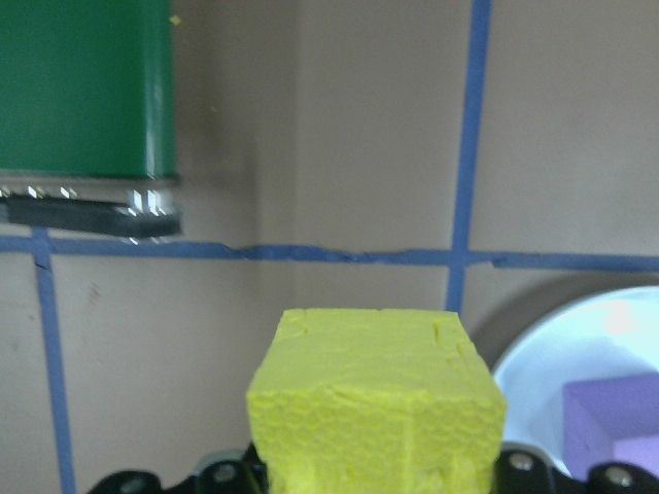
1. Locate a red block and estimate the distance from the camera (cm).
Not visible.
2. Point to any block, then give the depth in cm.
376,398, 10.7 centimetres
